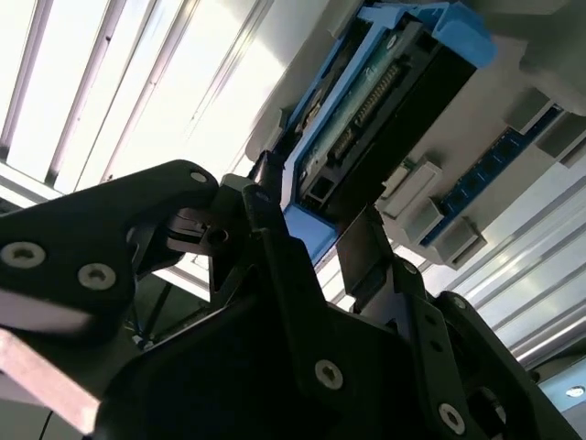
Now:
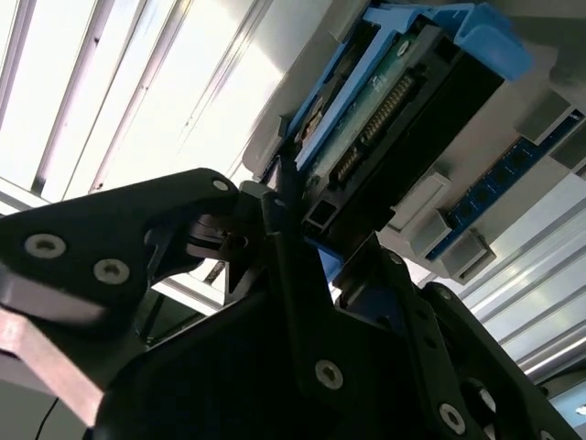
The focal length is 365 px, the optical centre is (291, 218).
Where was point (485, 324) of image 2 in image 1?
[479, 310]
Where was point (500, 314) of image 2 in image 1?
[492, 301]
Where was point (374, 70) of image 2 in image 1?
[366, 62]
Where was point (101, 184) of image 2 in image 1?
[110, 176]
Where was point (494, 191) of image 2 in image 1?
[484, 179]
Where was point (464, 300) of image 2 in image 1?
[459, 288]
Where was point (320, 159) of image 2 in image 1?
[319, 143]
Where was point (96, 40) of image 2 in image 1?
[108, 39]
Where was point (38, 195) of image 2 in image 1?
[52, 187]
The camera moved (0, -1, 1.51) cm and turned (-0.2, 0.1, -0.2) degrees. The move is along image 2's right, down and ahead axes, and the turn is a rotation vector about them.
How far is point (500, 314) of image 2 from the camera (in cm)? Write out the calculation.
Match in image 1: (492, 301)
Lens distortion: small
With the camera's turn undone = (492, 301) rotated by (0.2, -0.1, 0.2) degrees = (491, 300)
Shift in y = 300 - 314 = -14 px
Pixels from centre = 300 - 218 = 82 px
Depth = (focal length * move down - pixels from centre * move ahead) / shift = (365 * (-1) - 82 * 1.51) / (-14) = (-365 - 123.82) / (-14) = -488.82 / (-14) = 34.9 cm
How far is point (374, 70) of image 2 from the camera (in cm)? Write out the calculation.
Match in image 1: (366, 62)
Lens distortion: small
With the camera's turn undone = (366, 62) rotated by (0.2, -0.1, 0.2) degrees = (366, 61)
Shift in y = 61 - 70 = -9 px, too small to triangulate
Depth by eye ~ 12.7 cm
